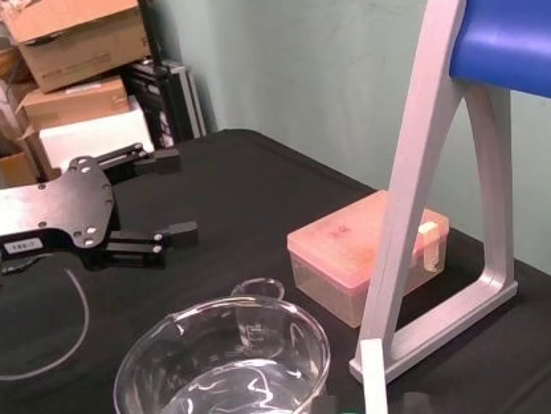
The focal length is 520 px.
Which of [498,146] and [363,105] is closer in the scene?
[498,146]

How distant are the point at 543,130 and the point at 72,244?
23.99 inches

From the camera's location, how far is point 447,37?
267 mm

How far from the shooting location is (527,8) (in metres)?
0.237

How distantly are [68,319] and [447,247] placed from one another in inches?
13.76

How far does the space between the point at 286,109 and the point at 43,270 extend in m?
0.831

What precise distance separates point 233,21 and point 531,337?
1.176 m

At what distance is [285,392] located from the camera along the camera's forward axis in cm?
27.6

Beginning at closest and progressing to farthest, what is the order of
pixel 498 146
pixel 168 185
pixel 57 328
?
pixel 498 146 → pixel 57 328 → pixel 168 185

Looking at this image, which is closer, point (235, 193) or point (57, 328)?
point (57, 328)

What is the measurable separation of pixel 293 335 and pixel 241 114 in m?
1.300

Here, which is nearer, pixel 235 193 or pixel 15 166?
pixel 235 193

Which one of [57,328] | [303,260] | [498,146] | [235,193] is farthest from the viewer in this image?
[235,193]

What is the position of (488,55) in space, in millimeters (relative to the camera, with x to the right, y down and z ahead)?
(107, -77, 256)

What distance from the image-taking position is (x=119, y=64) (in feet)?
5.753

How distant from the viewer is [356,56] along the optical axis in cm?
98.0

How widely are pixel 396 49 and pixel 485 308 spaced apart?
1.975 feet

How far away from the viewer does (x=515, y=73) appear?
244 mm

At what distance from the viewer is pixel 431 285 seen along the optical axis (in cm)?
44.1

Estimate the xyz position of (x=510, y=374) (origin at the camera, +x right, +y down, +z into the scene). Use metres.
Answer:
(0.164, 0.118, 0.343)

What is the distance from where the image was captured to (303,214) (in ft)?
1.905

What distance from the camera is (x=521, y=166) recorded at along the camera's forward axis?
73.3cm

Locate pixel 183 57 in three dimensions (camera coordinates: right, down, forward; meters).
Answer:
(-0.292, -0.480, 1.755)
